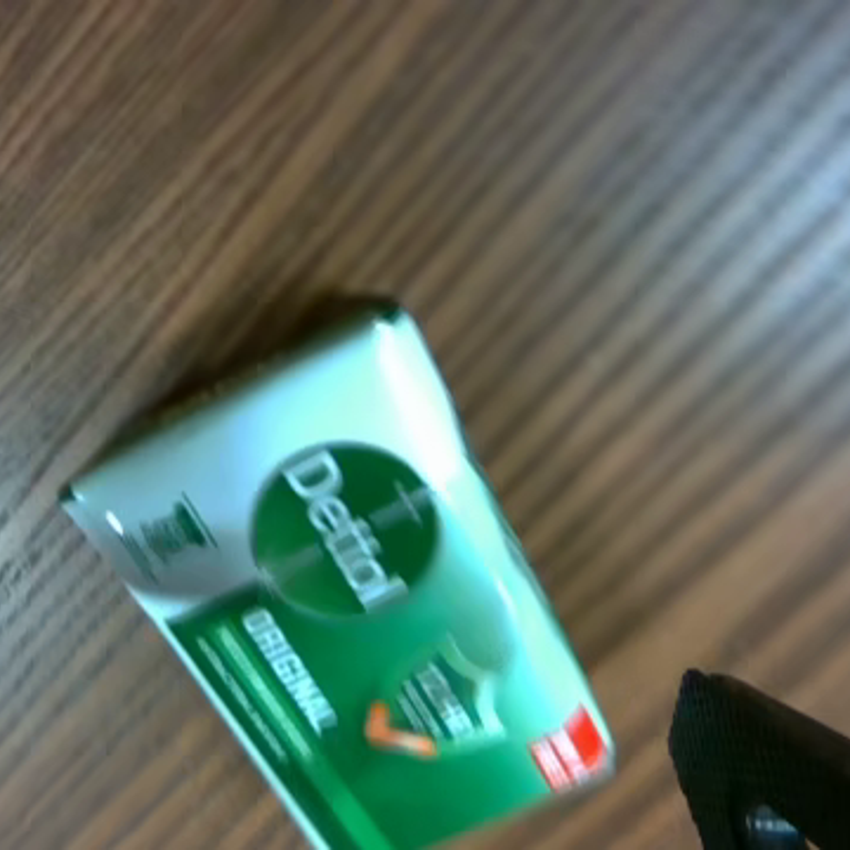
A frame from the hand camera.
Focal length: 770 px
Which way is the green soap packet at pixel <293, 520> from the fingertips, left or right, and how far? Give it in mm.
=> Left by 5 millimetres.
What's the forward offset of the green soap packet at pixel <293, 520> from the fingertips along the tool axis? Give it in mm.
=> 24 millimetres.
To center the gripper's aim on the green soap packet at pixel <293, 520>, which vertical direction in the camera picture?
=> Up.
